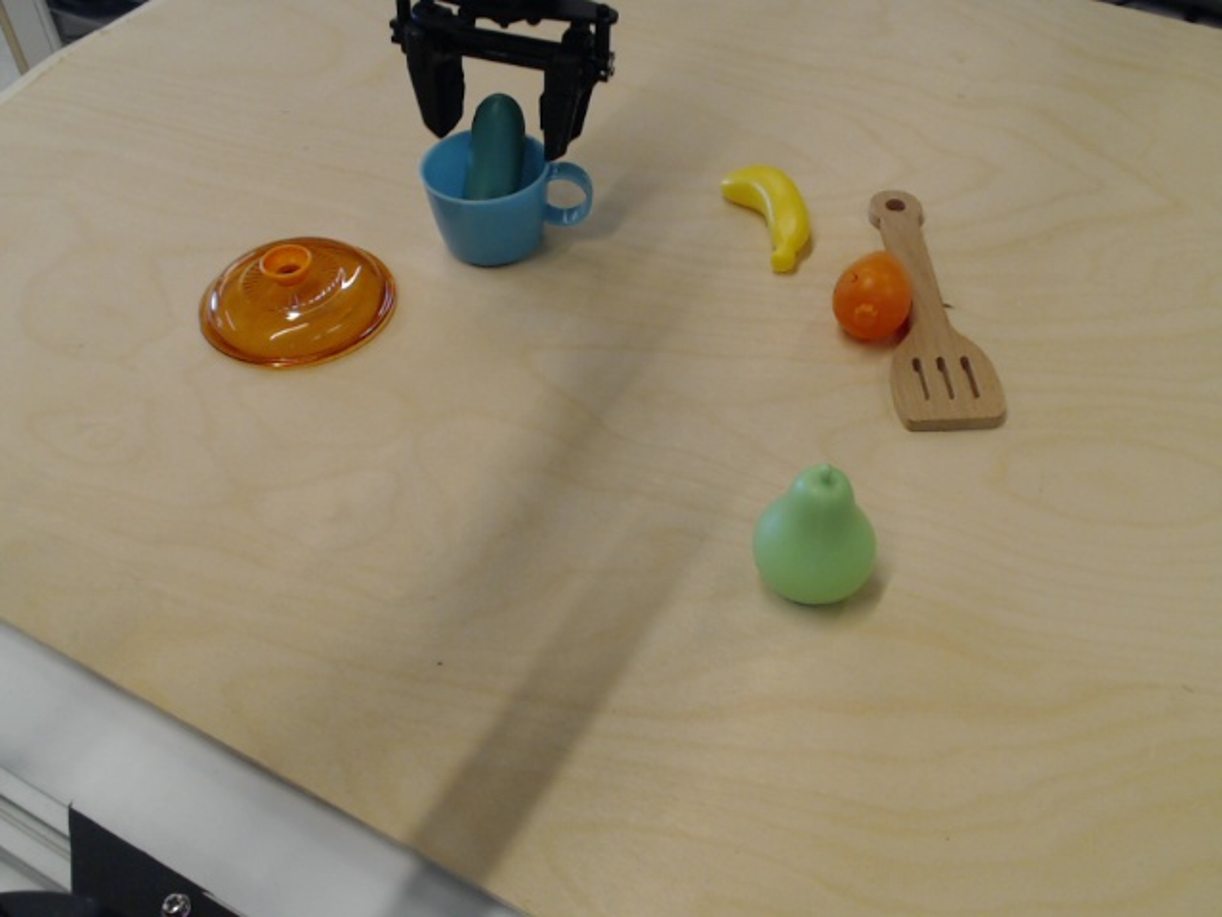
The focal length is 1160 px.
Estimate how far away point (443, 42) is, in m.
0.51
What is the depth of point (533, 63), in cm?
49.8
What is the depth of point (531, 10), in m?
0.48
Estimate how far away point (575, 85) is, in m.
0.49
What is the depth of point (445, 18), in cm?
50.9
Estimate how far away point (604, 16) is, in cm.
47.6
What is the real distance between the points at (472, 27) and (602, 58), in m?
0.06
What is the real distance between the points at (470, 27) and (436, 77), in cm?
2.6
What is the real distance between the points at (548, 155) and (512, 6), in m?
0.07
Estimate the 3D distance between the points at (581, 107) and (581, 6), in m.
0.05
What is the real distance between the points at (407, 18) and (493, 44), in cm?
3.9
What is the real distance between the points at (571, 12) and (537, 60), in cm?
2.7
